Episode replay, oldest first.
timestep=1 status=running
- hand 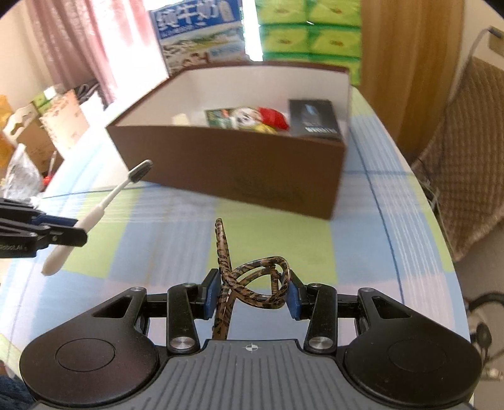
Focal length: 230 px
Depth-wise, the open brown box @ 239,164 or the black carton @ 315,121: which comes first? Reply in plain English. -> Closer: the open brown box
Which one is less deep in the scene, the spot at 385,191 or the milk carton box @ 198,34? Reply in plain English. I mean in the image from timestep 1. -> Should be the spot at 385,191.
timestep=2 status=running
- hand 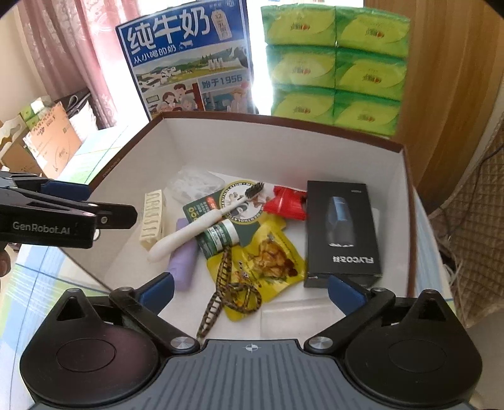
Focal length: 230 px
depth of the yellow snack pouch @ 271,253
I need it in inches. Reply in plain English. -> That's 10.6 inches.
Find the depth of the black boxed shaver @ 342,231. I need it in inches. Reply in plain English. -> The depth is 9.6 inches.
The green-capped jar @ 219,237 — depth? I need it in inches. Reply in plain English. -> About 10.8 inches from the camera.
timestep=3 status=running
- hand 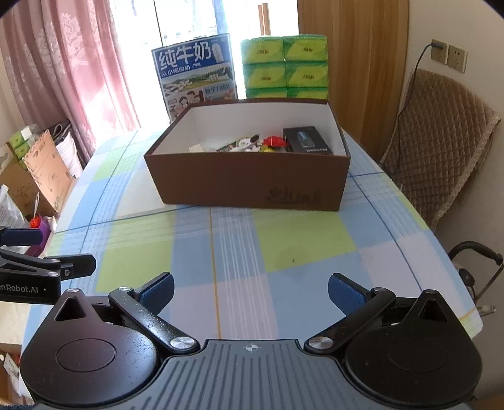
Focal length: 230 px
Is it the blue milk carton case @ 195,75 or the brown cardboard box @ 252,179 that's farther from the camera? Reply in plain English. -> The blue milk carton case is further.
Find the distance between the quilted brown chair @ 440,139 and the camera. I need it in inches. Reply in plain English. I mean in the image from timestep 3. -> Around 23.7 inches.
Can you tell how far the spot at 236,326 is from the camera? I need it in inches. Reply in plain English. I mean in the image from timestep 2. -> That's 9.5 inches.
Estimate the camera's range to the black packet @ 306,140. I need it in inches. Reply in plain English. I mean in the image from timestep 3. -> I'd estimate 19.1 inches.
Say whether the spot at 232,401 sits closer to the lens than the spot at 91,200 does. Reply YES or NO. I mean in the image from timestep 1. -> YES
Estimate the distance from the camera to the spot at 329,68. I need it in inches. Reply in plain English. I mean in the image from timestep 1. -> I'd say 13.3 inches.
